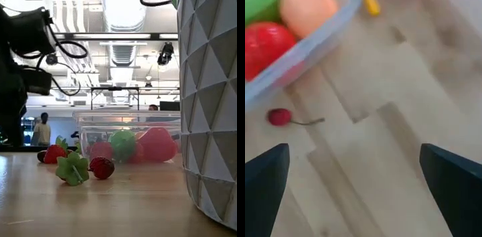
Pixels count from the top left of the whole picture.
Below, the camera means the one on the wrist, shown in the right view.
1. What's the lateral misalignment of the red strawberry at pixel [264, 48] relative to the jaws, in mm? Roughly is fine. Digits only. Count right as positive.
-76
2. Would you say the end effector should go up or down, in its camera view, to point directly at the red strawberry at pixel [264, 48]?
up
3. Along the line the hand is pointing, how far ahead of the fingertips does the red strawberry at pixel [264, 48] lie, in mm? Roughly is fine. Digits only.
96
